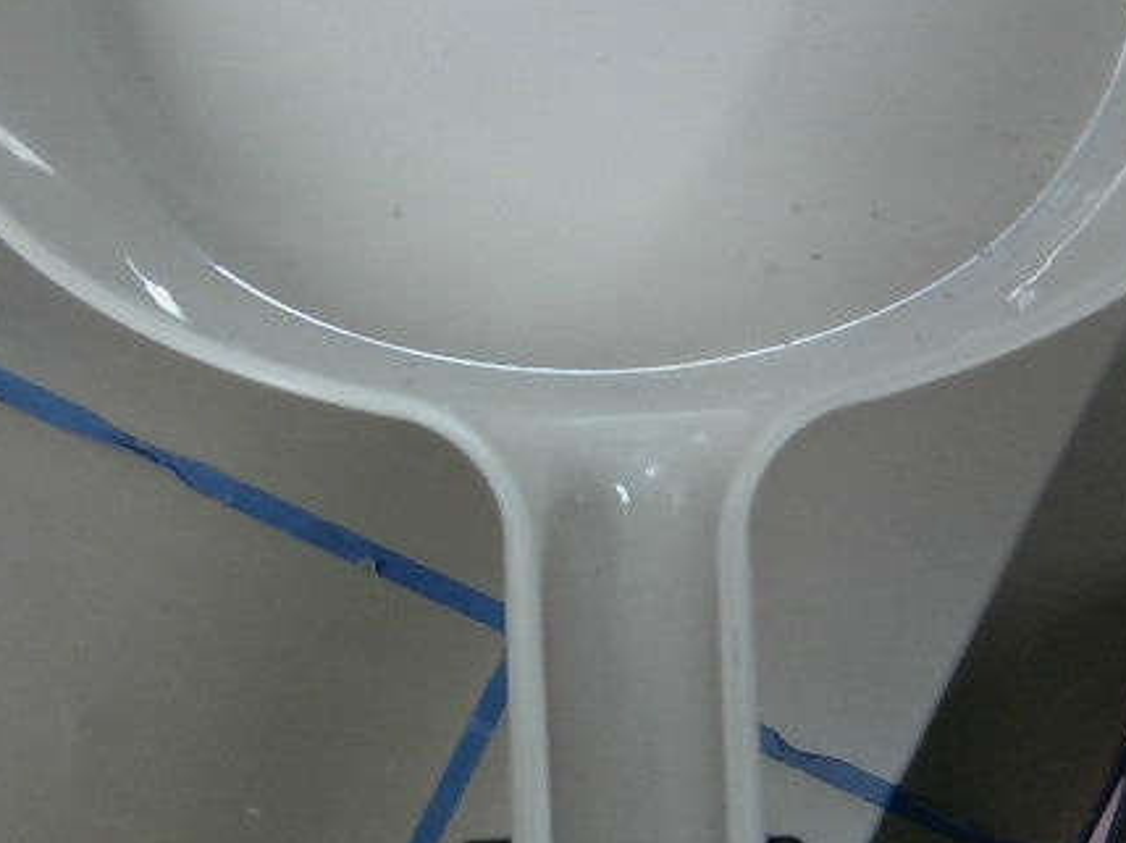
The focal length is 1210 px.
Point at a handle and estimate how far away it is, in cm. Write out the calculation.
Position in the image: (633, 747)
Edge pixels: (513, 765), (757, 757)
Size in the image = √((757 - 513)² + (765 - 757)²) = 244 px
Physical size ≈ 2.9 cm
Depth = focal length · physical size / size in the image = 1210 · 2.9 / 244 = 14.4 cm
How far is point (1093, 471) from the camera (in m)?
0.453
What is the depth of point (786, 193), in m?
0.217
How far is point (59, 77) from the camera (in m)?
0.199
